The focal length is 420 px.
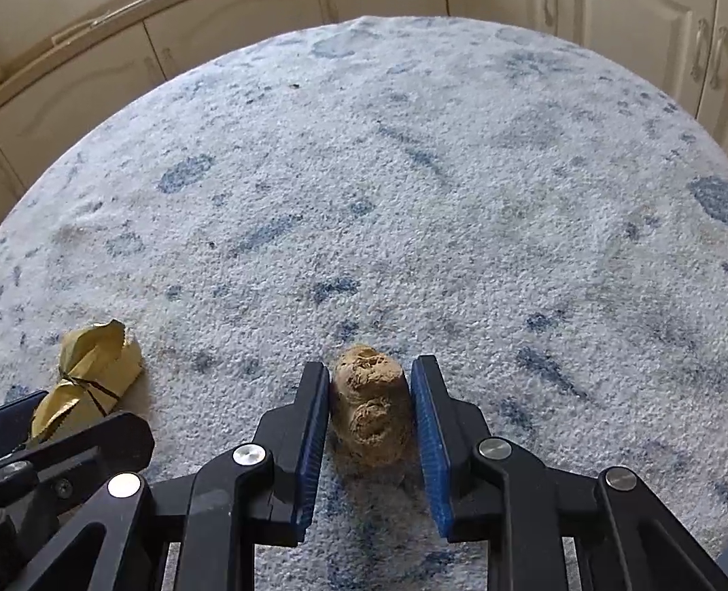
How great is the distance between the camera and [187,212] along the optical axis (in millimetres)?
211

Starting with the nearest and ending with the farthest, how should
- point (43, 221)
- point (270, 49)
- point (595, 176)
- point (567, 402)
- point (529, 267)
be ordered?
point (567, 402) → point (529, 267) → point (595, 176) → point (43, 221) → point (270, 49)

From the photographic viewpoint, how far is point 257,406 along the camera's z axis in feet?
0.43

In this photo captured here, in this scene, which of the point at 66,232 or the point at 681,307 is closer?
the point at 681,307

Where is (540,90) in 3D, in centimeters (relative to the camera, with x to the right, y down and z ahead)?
(11.5, -13.1, 23.1)

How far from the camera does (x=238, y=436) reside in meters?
0.13

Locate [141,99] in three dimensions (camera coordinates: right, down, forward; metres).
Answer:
(-0.247, -0.211, 0.378)

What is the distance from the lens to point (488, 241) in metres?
0.16

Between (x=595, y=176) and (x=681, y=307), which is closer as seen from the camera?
(x=681, y=307)

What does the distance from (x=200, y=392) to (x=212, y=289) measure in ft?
0.16

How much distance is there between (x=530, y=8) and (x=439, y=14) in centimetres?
32.0

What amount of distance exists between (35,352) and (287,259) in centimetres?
14.4

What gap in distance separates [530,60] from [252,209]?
234 mm

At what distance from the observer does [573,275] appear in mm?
141

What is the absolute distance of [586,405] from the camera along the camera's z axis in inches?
4.37

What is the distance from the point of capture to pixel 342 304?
153 millimetres

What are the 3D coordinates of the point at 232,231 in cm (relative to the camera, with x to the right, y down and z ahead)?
(-6.3, -3.0, 19.2)

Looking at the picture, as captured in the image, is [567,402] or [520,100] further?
[520,100]

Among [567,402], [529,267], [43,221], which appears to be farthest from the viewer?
[43,221]

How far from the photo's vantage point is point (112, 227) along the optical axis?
0.722ft

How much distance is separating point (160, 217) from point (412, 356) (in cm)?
16.4

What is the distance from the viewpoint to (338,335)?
0.476ft

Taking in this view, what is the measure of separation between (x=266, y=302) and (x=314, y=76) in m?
0.23
